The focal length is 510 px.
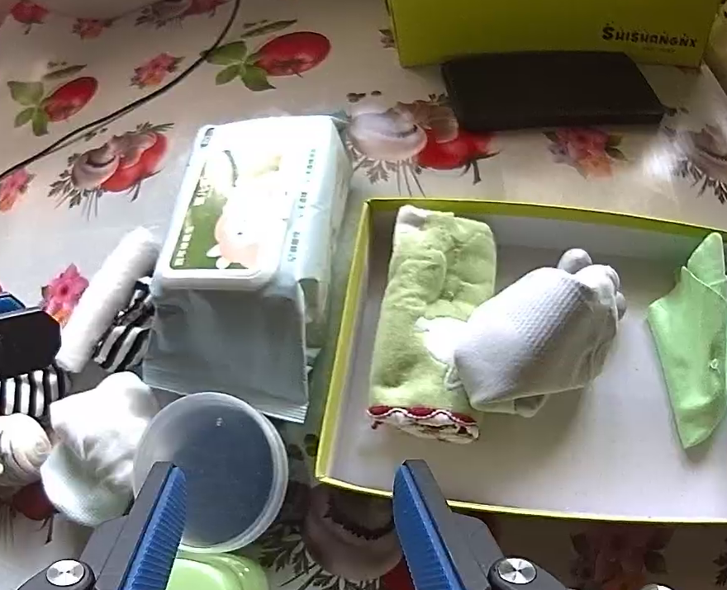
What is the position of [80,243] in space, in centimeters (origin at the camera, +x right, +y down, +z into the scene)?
(-21.6, -4.4, 34.7)

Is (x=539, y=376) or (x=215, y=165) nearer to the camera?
(x=539, y=376)

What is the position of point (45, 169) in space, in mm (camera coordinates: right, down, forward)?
(-294, -127, 402)

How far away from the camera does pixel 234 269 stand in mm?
231

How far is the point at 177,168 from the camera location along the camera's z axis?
36.5cm

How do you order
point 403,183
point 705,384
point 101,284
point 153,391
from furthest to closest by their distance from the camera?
point 403,183 > point 101,284 > point 153,391 > point 705,384

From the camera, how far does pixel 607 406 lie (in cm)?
23.9

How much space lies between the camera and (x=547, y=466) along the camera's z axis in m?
0.231

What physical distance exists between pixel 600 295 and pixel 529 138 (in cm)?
16.1

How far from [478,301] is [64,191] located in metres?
0.353

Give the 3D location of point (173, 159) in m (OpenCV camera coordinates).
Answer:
(-0.145, -0.109, 0.370)

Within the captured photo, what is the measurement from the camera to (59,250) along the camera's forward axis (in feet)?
1.149

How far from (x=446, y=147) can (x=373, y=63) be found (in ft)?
0.372

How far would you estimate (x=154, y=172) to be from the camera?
0.367m

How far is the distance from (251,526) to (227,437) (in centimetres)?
4.0

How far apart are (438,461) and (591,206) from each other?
0.185 meters

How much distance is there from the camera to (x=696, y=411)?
21.6 centimetres

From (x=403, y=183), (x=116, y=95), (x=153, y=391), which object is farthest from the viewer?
(x=116, y=95)

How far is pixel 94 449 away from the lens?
0.227m

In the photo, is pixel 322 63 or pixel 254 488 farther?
pixel 322 63

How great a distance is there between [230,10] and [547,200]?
386 mm

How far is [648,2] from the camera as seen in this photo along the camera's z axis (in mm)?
301

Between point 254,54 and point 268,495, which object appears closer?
point 268,495
